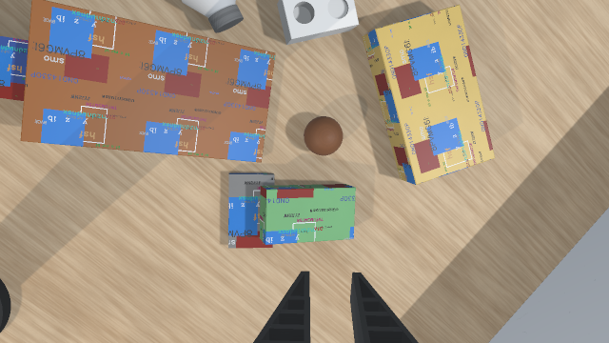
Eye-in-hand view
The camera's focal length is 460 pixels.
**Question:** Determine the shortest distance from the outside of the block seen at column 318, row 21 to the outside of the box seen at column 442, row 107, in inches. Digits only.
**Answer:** 0.6

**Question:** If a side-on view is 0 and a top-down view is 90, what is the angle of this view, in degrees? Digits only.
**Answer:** 78

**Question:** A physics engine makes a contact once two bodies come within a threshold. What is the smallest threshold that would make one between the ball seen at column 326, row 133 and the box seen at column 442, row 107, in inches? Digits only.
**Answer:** 2.1

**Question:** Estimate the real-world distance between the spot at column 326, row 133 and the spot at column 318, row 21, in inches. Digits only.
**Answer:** 4.2

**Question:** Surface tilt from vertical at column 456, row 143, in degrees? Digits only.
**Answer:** 90

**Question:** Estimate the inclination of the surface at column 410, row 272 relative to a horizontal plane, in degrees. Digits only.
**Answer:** 0

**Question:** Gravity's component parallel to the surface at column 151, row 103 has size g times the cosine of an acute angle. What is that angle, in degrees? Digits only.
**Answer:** 69

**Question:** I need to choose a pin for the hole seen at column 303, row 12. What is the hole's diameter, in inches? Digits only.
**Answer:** 0.8

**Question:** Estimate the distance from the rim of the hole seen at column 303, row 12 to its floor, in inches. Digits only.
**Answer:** 0.7

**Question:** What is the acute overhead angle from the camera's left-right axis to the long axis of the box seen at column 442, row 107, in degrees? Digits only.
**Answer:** 73

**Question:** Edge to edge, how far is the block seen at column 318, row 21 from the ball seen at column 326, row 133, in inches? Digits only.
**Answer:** 3.1

